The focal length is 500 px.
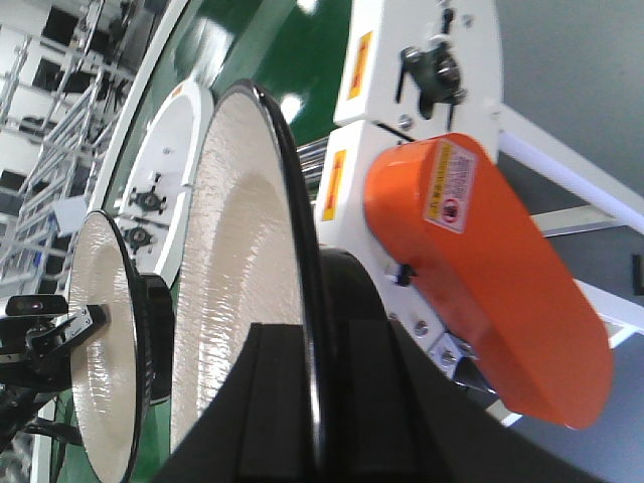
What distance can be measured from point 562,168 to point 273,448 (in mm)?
844

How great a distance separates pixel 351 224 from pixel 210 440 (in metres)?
0.438

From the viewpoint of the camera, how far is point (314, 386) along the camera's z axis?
91mm

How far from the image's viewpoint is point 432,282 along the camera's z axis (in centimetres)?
51.9

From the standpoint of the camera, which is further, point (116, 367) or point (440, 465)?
point (116, 367)

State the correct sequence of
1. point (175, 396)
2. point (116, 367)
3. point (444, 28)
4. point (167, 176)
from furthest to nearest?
point (167, 176), point (444, 28), point (116, 367), point (175, 396)

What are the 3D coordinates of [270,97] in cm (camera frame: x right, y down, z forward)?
(-1.6, -4.0, 15.4)

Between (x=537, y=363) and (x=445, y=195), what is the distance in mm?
214

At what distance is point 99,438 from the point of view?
405mm

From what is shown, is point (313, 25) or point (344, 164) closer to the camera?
point (344, 164)

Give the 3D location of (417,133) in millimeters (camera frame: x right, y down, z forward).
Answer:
(110, -107, 572)

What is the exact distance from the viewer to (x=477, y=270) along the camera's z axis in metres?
0.496

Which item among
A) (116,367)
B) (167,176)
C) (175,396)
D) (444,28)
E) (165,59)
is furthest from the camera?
(165,59)

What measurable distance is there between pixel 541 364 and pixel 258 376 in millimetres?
516

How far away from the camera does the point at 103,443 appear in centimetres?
39.8

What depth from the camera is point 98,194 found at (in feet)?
5.917

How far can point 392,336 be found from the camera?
10.7cm

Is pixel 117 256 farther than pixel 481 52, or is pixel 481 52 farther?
pixel 481 52

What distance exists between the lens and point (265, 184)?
8.50 inches

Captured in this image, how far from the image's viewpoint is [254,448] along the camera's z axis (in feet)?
0.253

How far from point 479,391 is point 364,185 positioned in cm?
23.2

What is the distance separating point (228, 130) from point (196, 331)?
0.115m

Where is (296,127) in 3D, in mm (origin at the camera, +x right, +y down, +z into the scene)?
(-38, -154, 770)
